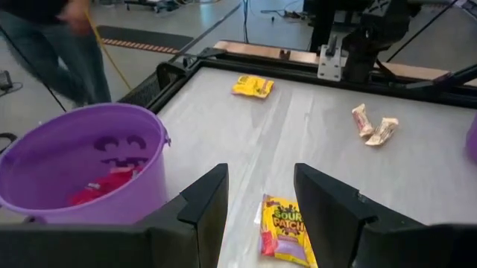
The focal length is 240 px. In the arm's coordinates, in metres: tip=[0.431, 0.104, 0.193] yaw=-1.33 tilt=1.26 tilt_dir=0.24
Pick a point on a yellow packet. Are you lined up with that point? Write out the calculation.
Yellow packet: at (287, 232)
Where the gripper would land if it went straight down: below the picture
Offset right in the picture ~ 0.045 m
Offset up in the picture ~ 0.077 m
Picture right, in the arm's axes = (cos(yaw), sin(yaw)) = (cos(-1.33), sin(-1.33)) = (0.238, -0.971)
Picture up, in the arm's axes = (-sin(yaw), cos(yaw)) = (0.971, 0.238)
Move = offset right * picture right + offset up * picture up = 0.045 * (0.238, -0.971) + 0.077 * (0.971, 0.238) = (0.085, -0.025) m
Target = tip + move = (0.431, 0.104) + (0.085, -0.025) = (0.516, 0.079) m
Length of the move = sqrt(0.085**2 + (-0.025)**2) = 0.089 m
Lined up (within 0.02 m)? 0.089 >= 0.02, so no
